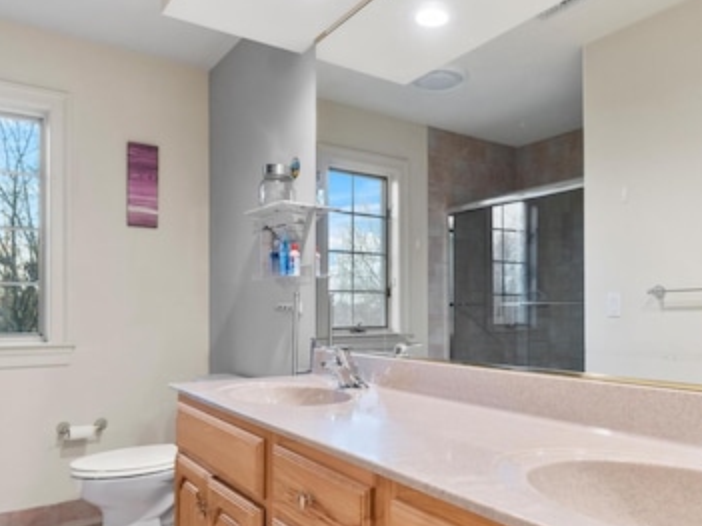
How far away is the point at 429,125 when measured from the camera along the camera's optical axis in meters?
1.72

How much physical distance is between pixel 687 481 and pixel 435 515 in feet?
1.33

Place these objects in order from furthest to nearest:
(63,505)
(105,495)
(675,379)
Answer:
1. (63,505)
2. (105,495)
3. (675,379)

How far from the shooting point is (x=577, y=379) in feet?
3.97

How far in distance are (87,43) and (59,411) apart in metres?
1.85

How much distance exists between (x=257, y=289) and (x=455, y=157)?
1414 millimetres

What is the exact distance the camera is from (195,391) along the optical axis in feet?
6.12

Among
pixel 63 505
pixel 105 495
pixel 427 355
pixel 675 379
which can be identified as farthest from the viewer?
pixel 63 505

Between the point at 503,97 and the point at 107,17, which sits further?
the point at 107,17

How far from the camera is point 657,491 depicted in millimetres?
833

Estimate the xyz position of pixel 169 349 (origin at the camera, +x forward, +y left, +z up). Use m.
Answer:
(3.19, 0.97, -0.48)

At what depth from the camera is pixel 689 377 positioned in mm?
1016

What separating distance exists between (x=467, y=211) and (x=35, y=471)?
250cm

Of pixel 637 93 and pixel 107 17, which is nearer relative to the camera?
pixel 637 93

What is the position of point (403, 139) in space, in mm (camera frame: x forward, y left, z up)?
(1819, -172, 382)

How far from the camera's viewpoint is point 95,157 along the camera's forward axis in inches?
122

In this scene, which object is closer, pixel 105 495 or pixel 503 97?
pixel 503 97

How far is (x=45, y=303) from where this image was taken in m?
2.96

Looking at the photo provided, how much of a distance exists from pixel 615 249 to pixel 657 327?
19 centimetres

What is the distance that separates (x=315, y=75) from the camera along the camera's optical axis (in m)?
2.28

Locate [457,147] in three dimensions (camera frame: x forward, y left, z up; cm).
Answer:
(164, -31, 33)

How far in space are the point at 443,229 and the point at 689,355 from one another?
81 cm

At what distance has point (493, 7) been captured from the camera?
1.63 m
